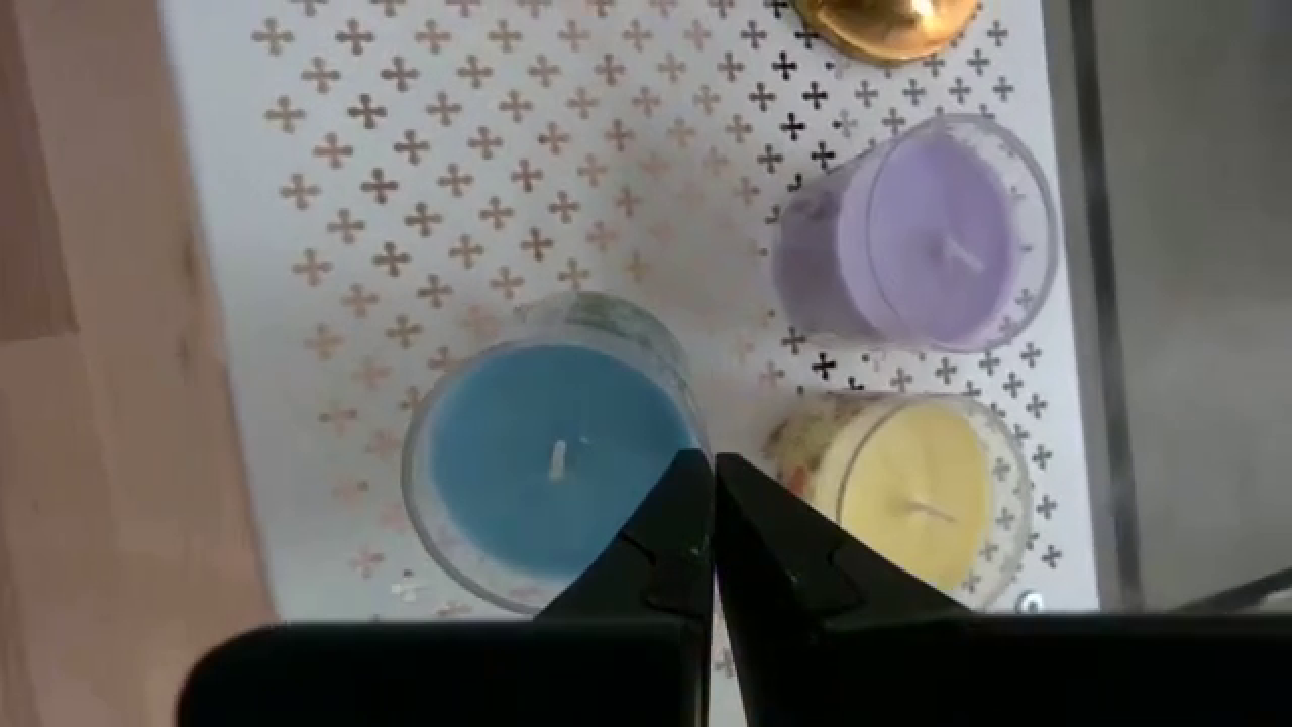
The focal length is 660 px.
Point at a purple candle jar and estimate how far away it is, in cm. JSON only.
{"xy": [917, 249], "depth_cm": 14.6}
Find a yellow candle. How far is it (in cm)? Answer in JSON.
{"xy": [881, 457], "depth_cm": 13.8}
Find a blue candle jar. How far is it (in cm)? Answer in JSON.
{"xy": [554, 425], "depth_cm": 10.7}
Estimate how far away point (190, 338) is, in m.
0.263
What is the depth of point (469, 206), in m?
0.147
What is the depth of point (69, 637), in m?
0.251
